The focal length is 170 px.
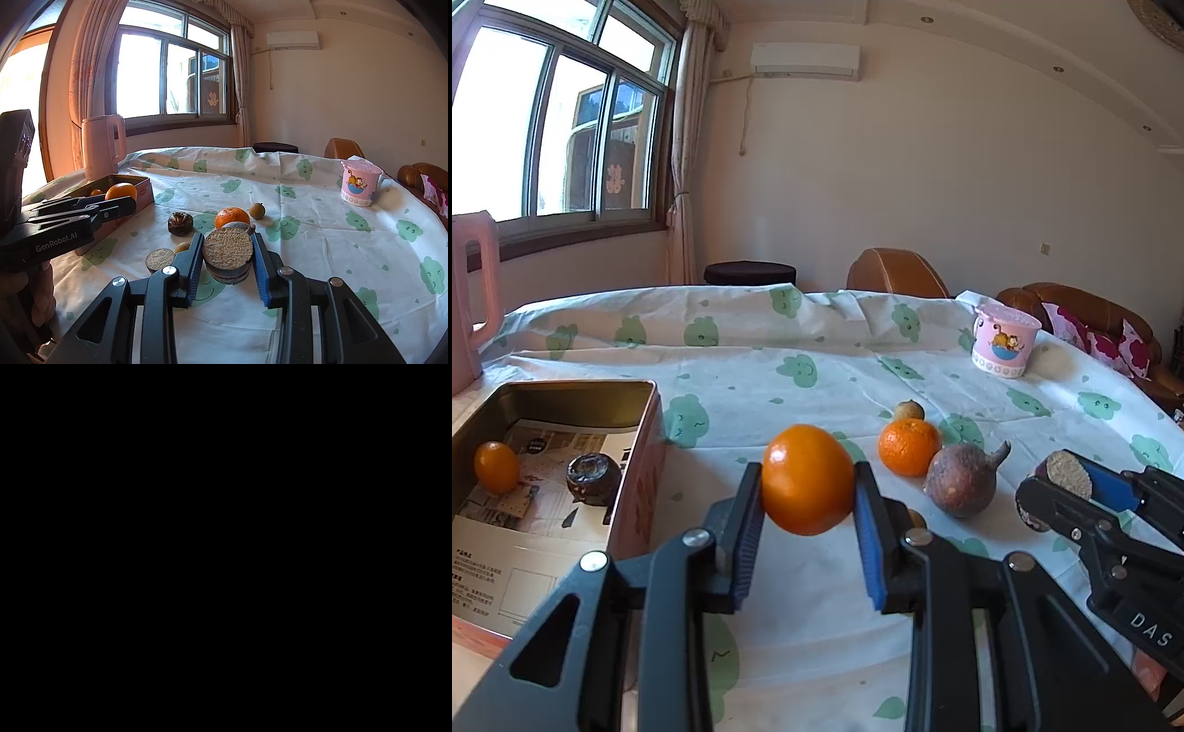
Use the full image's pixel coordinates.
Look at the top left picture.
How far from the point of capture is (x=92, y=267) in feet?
0.492

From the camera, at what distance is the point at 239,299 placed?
0.136 meters

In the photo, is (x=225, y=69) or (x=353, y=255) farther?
(x=225, y=69)

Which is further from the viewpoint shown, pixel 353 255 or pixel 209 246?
pixel 353 255

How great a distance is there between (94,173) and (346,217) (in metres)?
0.696

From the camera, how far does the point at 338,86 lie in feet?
5.366

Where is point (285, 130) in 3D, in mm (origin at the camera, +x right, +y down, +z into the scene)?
(885, -927, 2320)

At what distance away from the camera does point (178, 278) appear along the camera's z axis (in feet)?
0.242

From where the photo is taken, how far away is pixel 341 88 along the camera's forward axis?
162.6cm

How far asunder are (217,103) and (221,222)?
2353 millimetres

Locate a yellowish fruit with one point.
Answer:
[183, 247]

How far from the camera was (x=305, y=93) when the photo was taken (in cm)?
194.8

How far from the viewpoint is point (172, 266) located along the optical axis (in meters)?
0.078

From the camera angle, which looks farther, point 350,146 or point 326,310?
point 350,146

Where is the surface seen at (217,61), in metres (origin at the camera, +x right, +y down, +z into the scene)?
(-0.114, -1.880, 1.930)

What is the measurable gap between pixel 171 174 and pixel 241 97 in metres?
2.141

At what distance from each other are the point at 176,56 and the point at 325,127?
82.37 inches

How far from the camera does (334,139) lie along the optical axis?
1233 millimetres
